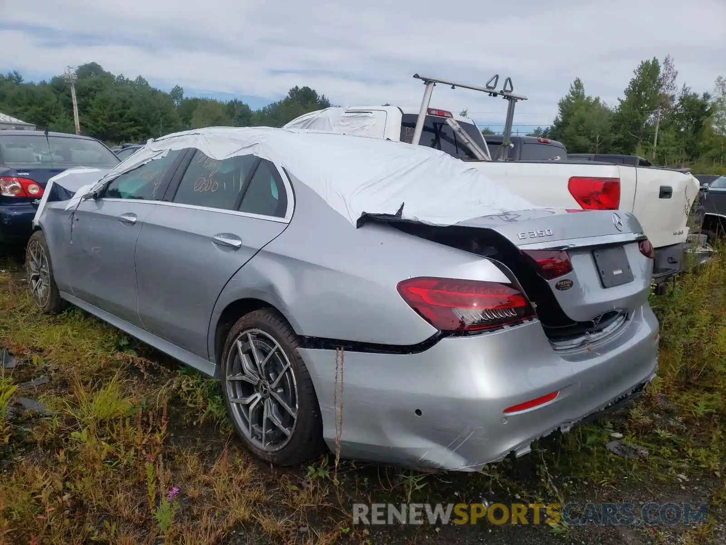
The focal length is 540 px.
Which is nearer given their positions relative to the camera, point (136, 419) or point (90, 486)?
point (90, 486)

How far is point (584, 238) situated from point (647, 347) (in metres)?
0.72

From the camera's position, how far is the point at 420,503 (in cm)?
241

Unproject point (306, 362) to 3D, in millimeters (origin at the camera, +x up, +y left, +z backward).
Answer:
(-383, 238, -2312)

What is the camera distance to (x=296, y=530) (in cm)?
222

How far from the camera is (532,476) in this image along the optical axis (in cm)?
264

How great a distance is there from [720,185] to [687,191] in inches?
274

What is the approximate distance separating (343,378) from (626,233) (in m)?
1.53

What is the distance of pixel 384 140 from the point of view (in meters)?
3.58

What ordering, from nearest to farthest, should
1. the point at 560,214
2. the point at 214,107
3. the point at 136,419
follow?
the point at 560,214, the point at 136,419, the point at 214,107

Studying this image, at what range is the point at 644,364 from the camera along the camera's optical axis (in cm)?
262

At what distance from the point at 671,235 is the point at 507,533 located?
2993 mm

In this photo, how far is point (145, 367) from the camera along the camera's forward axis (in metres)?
3.71

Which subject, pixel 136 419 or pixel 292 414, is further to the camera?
pixel 136 419

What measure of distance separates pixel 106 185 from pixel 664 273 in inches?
163

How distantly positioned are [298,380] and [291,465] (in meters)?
0.48

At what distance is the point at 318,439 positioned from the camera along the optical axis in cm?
242

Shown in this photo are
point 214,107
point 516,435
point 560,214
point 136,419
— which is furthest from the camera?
point 214,107

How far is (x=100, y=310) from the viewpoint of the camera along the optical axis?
13.0 ft

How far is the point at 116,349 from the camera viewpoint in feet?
13.1

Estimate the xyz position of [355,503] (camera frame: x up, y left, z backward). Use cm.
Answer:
(-101, 3, -239)

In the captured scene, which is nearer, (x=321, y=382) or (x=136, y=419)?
(x=321, y=382)

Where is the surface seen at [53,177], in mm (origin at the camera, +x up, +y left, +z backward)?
(928, 3033, -5340)
